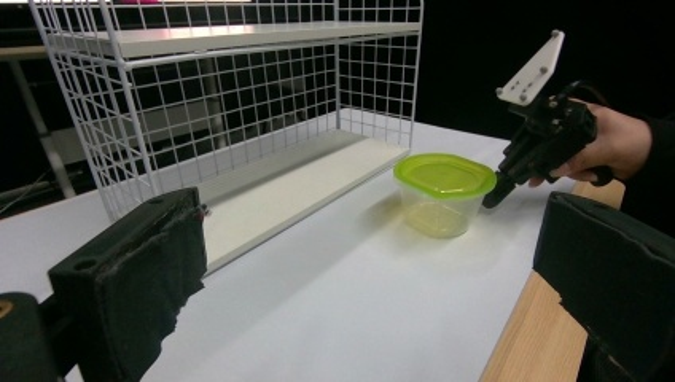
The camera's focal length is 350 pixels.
Prompt: How far from the spot at (319, 169) is the spot at (460, 74)?
[A] 56.1 centimeters
[B] 25.6 centimeters
[C] 11.7 centimeters
Response: [A]

Prompt: dist the spot at (374, 257) to the spot at (306, 249)?
[A] 11.9 centimeters
[B] 20.2 centimeters
[C] 4.1 centimeters
[D] 7.0 centimeters
Response: [D]

Prompt: i need the depth for the spot at (586, 249)
[A] 7.6 centimeters
[B] 12.9 centimeters
Response: [A]

Prompt: What's the distance to the spot at (518, 179) from the camera position?
[A] 20.0 centimeters
[B] 37.7 centimeters
Response: [B]

